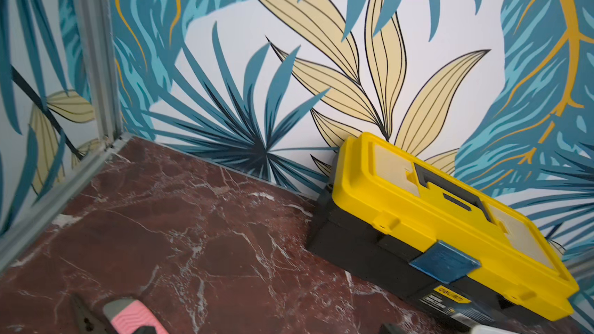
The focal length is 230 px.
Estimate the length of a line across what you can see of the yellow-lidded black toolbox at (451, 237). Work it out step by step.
Real size ≈ 21.5 cm
Opposite edges: (416, 305), (477, 190)
Size in the image = √((477 - 416)² + (305 - 190)²) = 130 px
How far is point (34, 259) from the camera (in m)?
0.284
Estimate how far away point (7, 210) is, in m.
0.326
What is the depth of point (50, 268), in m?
0.284
